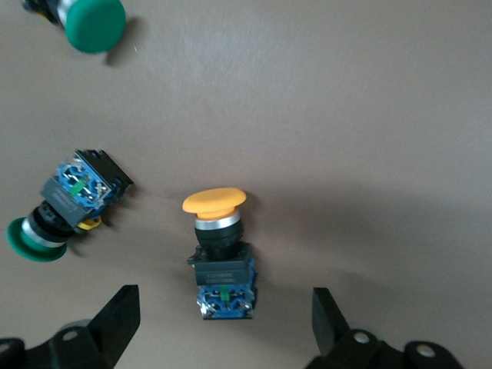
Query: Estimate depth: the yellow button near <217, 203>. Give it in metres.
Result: 0.170 metres
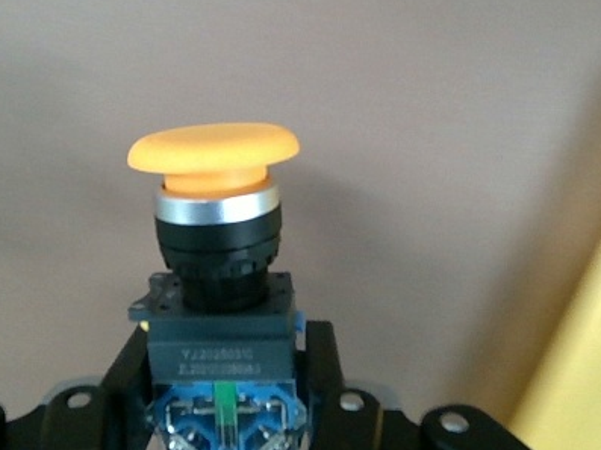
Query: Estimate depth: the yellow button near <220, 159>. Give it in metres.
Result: 0.130 metres
